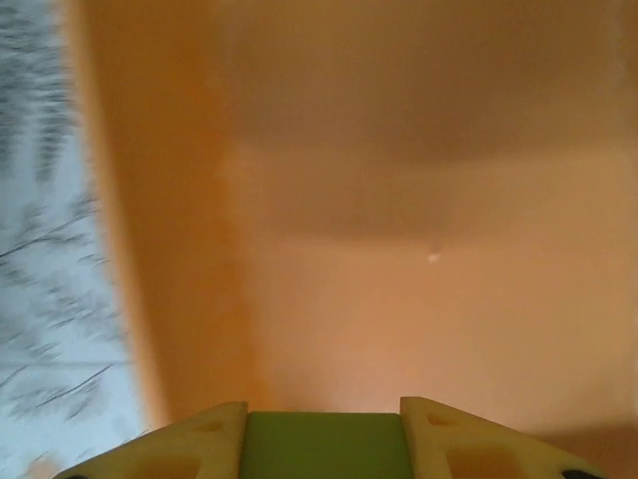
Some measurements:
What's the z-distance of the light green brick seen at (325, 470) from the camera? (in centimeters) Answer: 7.0 centimeters
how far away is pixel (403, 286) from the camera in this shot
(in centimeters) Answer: 16.1 centimeters
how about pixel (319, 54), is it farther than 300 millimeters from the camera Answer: nope
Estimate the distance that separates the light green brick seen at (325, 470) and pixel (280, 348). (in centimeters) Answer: 10.0 centimeters
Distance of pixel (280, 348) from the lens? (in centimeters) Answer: 16.8 centimeters
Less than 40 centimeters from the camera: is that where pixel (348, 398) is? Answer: yep
